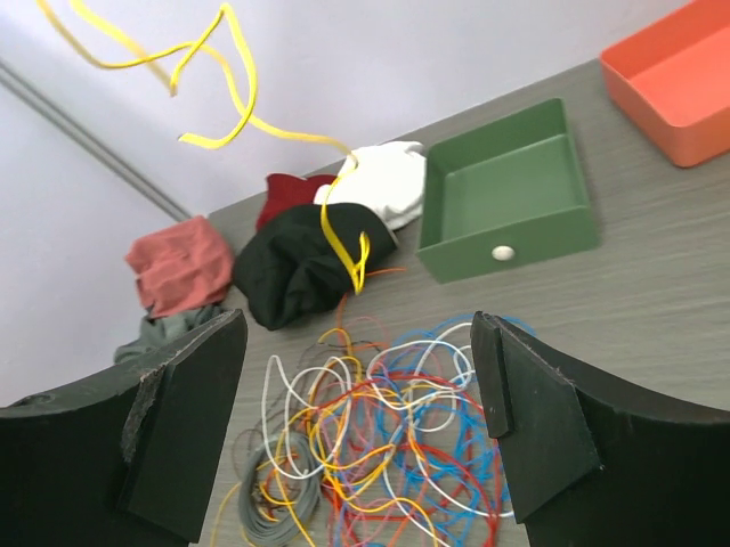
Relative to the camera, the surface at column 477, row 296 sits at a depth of 50.7 cm.
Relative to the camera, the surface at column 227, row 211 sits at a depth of 100.5 cm.
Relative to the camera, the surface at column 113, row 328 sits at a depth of 88.3 cm.
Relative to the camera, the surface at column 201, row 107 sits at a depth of 80.9 cm.
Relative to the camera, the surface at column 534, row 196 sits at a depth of 54.3 cm.
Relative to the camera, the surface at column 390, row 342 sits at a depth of 53.8 cm.
